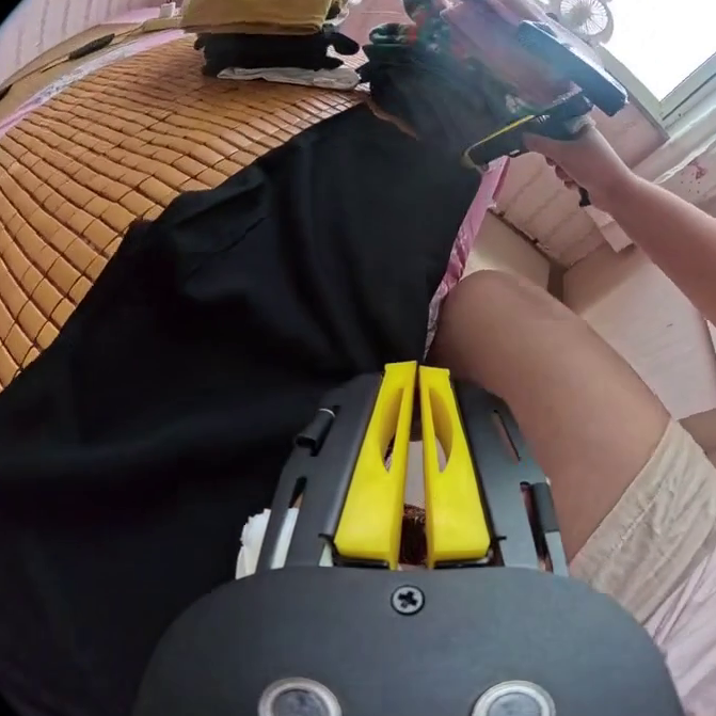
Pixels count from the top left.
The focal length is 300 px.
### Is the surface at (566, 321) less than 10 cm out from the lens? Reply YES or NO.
NO.

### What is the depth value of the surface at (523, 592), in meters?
0.039 m.

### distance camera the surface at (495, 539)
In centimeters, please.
5.7 cm.

